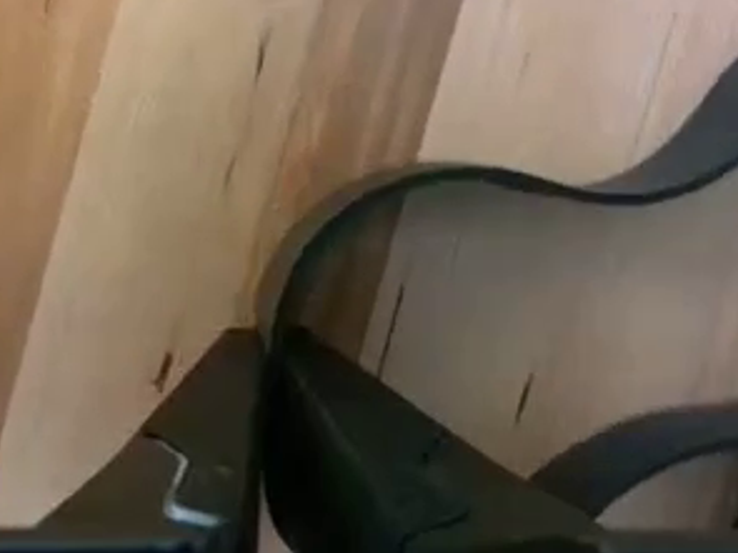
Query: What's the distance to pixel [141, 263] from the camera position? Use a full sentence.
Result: From the viewpoint of this photo, pixel [141, 263] is 0.106 m away.
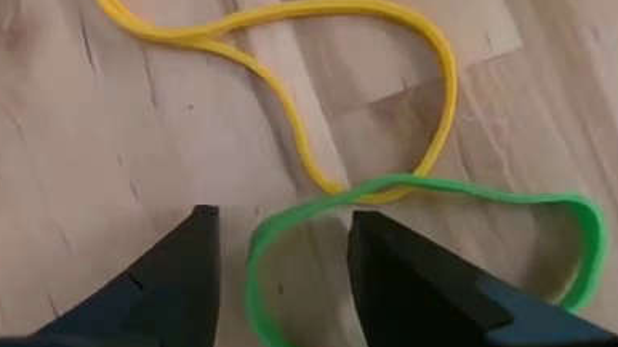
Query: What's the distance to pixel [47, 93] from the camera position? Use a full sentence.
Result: From the viewpoint of this photo, pixel [47, 93] is 0.107 m away.
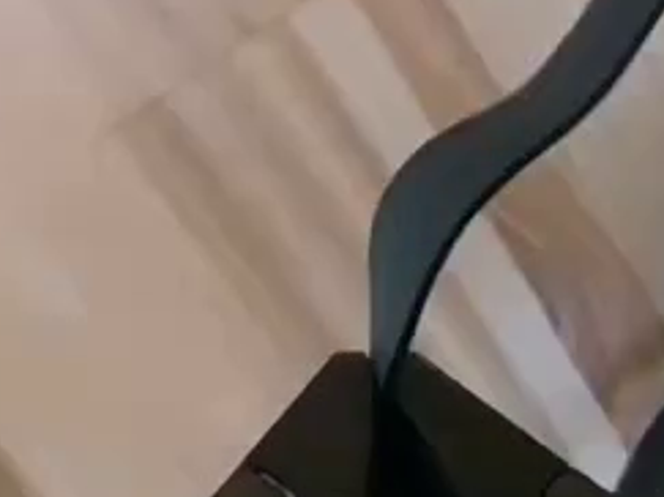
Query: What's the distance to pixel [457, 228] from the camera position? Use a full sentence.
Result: From the viewpoint of this photo, pixel [457, 228] is 0.133 m away.
